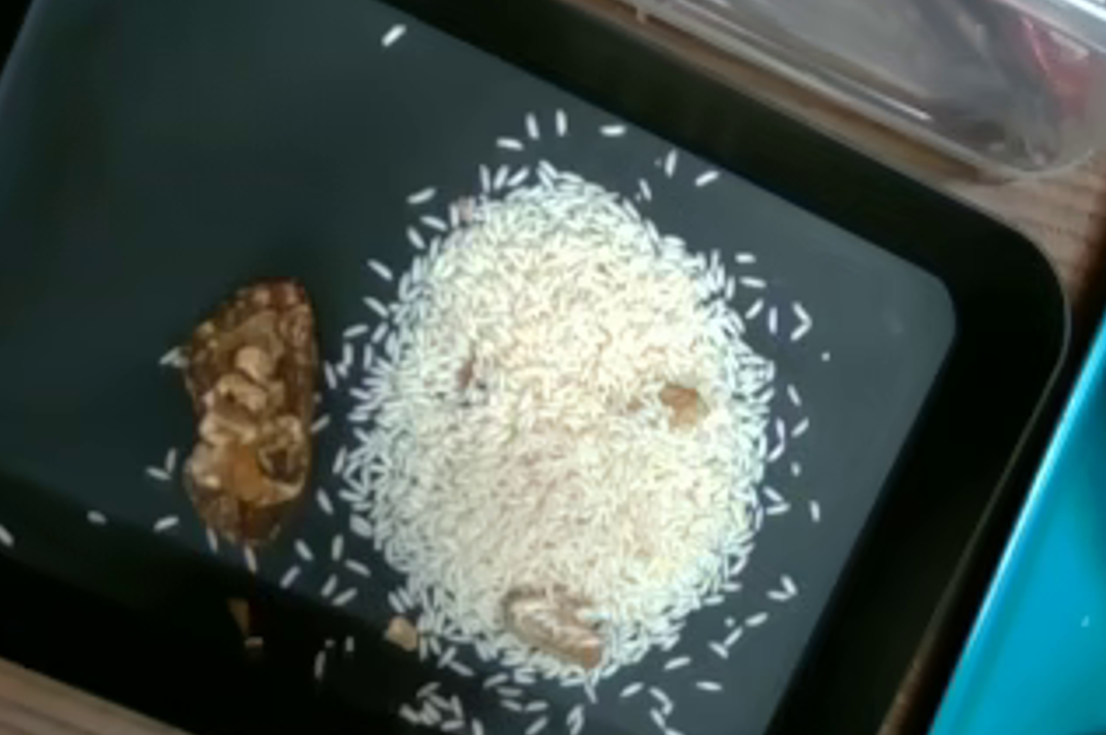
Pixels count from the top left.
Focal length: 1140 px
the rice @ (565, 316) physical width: 10.9cm
